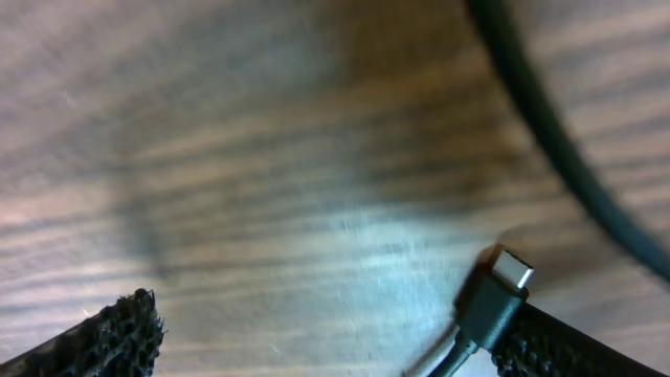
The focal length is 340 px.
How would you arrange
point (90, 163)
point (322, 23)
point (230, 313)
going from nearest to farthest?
point (322, 23) → point (90, 163) → point (230, 313)

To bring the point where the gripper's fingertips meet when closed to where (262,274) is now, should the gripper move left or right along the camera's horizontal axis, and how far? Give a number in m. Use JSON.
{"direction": "left", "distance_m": 0.021}

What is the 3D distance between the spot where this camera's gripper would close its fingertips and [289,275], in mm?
16

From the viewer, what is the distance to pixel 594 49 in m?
0.065

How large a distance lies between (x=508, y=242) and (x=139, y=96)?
0.320 ft

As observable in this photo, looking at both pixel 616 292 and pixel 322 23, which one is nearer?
pixel 322 23

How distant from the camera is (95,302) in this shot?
116 mm

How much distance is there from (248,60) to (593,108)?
73 mm

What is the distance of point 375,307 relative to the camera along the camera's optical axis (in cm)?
10.3

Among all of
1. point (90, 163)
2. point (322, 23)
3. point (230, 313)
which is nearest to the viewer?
point (322, 23)

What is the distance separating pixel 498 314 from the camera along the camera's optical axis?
8.8cm

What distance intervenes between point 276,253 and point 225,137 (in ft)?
0.118

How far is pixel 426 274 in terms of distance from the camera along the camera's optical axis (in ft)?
0.311

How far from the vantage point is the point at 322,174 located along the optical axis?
0.274 feet

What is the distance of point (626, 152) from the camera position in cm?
7.3

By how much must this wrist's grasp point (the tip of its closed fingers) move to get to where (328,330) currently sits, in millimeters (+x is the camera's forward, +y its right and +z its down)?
(16, -1, 12)

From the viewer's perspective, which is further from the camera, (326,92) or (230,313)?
(230,313)

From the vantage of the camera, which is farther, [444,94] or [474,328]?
[474,328]

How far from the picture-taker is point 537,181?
7.9 centimetres

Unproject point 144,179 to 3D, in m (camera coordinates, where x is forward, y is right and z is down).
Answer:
(0.090, -0.050, -0.002)

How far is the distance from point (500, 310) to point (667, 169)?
0.049 meters

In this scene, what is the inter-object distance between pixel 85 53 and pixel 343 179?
65 mm

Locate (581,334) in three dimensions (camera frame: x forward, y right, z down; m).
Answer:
(0.069, 0.052, 0.030)

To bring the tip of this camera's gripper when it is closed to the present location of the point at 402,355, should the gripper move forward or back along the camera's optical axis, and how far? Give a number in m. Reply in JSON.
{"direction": "forward", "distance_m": 0.018}

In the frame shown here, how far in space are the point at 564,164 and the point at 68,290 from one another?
6.01 inches

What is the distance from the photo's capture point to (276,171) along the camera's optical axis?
0.277 ft

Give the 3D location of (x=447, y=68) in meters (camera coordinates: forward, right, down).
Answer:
(0.069, 0.024, -0.024)
